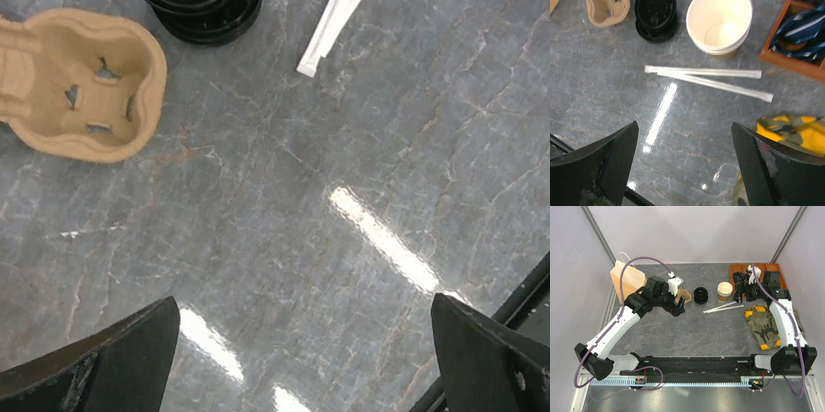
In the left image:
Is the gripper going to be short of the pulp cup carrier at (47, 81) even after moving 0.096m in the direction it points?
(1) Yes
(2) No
(1)
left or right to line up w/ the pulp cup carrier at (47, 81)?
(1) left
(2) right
(1)
